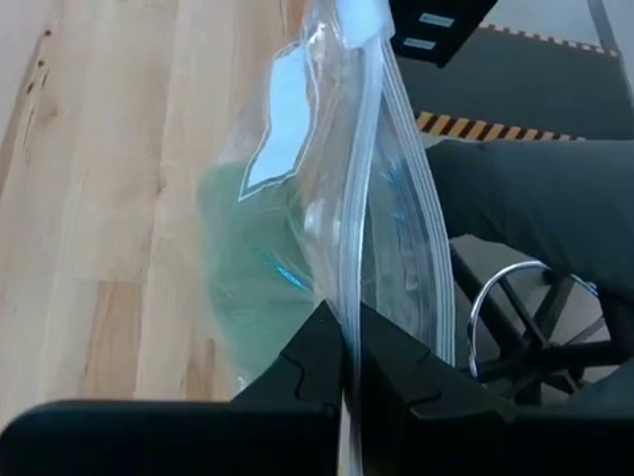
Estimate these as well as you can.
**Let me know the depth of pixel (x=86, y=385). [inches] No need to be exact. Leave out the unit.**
9

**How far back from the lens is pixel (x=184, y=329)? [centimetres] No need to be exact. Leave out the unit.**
26

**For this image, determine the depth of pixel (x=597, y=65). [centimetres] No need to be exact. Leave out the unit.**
173

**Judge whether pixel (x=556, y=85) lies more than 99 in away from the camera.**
No

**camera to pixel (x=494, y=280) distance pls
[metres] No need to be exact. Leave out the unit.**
1.12

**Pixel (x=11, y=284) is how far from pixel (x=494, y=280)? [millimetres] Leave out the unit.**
1090

